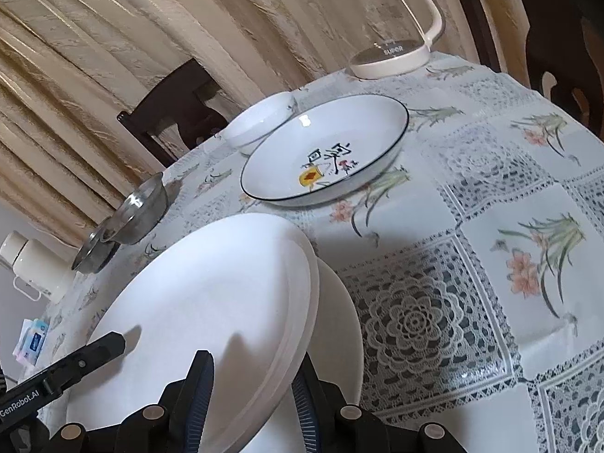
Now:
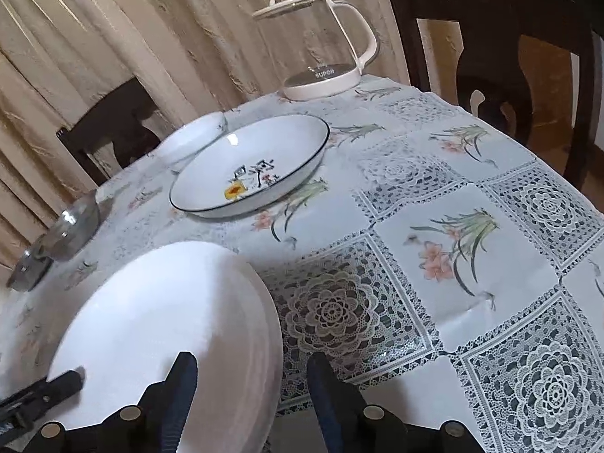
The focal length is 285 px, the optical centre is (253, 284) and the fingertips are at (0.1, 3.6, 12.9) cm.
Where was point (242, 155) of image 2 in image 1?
[315, 138]
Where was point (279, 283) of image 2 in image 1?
[360, 284]
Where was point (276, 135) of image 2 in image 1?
[350, 117]
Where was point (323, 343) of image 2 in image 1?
[404, 356]
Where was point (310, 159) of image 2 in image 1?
[392, 145]
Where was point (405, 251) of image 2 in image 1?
[492, 258]
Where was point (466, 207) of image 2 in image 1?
[553, 210]
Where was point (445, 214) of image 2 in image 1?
[533, 218]
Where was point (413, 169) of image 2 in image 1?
[498, 162]
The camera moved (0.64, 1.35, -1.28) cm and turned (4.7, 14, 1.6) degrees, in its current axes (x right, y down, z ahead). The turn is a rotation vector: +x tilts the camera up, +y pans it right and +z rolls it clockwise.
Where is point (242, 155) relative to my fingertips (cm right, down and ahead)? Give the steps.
In image 1: (315, 138)
Lens distortion: too large to triangulate
Estimated depth ≈ 31.4 cm
Right of the camera ≈ -1.4 cm
Down from the camera ≈ -15.3 cm
Offset = (right, down, depth) - fingertips = (-1.4, -15.3, 31.4) - (0.1, 3.6, 12.9) = (-1.5, -18.9, 18.5) cm
Is that point where the fingertips would close? no
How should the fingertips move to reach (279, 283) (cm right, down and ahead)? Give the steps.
In image 1: (360, 284)
Lens distortion: small
Corrected for the turn = (360, 284) rotated by (-4.7, -14, -1.6) degrees = (286, 305)
Shift in y = 305 - 283 = 22 px
Pixels from centre = 305 - 284 = 21 px
Depth = (focal length · move down - pixels from centre · move ahead) / shift = (285 · 1.35 - 21 · (-1.28)) / 22 = (384.75 - (-26.88)) / 22 = 411.63 / 22 = 18.7 cm
Right of the camera = (x - centre x) · depth / focal length = (279 - 253) · 18.7 / 285 = 1.7 cm
Down from the camera = (y - centre y) · depth / focal length = (283 - 284) · 18.7 / 285 = -0.1 cm
Offset = (right, down, depth) - fingertips = (1.7, -0.1, 18.7) - (0.1, 3.6, 12.9) = (1.6, -3.7, 5.8) cm
Is that point where the fingertips would close? no
